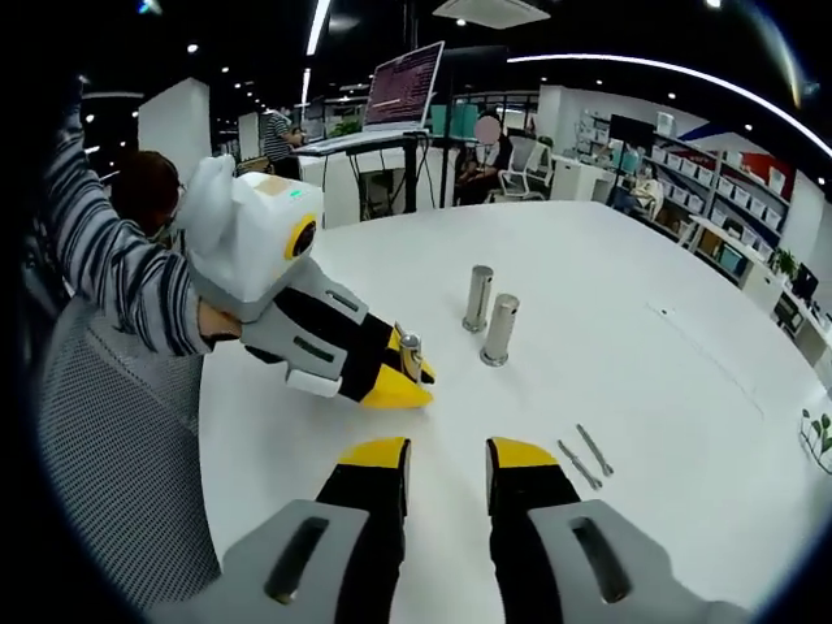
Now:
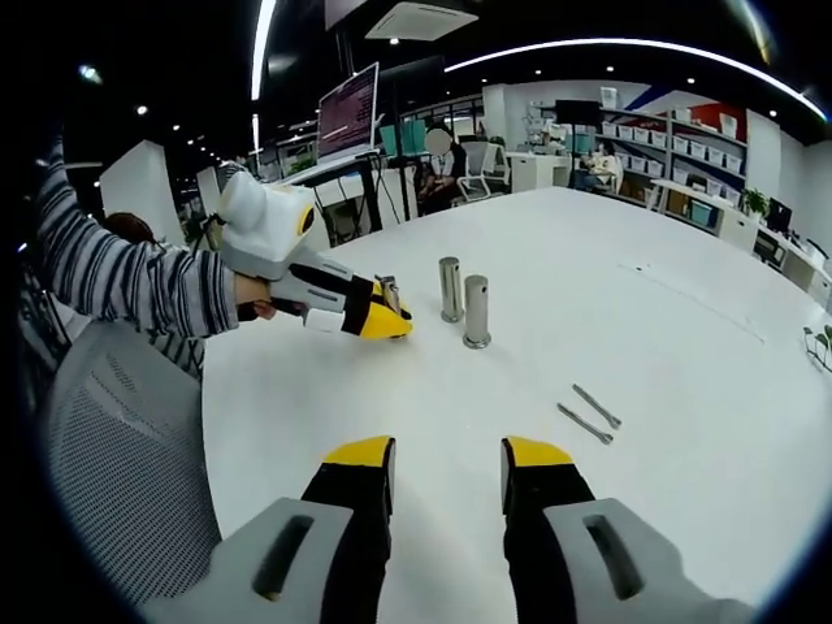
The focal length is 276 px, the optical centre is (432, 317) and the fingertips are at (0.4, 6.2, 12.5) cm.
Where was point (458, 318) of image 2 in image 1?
[479, 328]
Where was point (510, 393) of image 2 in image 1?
[516, 419]
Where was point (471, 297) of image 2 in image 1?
[498, 315]
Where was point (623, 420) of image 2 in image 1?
[615, 470]
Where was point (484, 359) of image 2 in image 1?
[497, 378]
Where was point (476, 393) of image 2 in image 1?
[483, 413]
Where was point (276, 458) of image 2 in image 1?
[277, 467]
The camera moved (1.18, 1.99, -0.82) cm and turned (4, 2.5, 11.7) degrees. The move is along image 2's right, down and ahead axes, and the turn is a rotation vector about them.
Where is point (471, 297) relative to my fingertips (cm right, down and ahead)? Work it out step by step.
Match in image 1: (498, 315)
Lens distortion: small
Without the rotation = (498, 315) rotated by (-4, -2.5, -11.7) degrees = (486, 322)
Parallax in y = 322 - 297 = 25 px
Pixels from centre = 322 - 317 = 5 px
Depth = (focal length * move down - pixels from centre * move ahead) / parallax = (276 * 1.99 - 5 * (-0.82)) / 25 = (549.24 - (-4.1)) / 25 = 553.34 / 25 = 22.1 cm
Right of the camera = (x - centre x) * depth / focal length = (471 - 432) * 22.1 / 276 = 3.1 cm
Down from the camera = (y - centre y) * depth / focal length = (297 - 317) * 22.1 / 276 = -1.6 cm
From the fingertips = (right, down, depth) - fingertips = (3.1, -1.6, 22.1) - (0.4, 6.2, 12.5) = (2.7, -7.8, 9.6) cm
Would the fingertips close on that exact spot? no
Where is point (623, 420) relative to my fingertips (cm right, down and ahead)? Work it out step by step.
Match in image 1: (615, 470)
Lens distortion: too large to triangulate
Depth by eye: about 16.1 cm
Right of the camera: about 14.4 cm
Down from the camera: about 7.8 cm
From the fingertips = (right, down, depth) - fingertips = (14.4, 7.8, 16.1) - (0.4, 6.2, 12.5) = (14.0, 1.6, 3.6) cm
Would the fingertips close on that exact spot? no
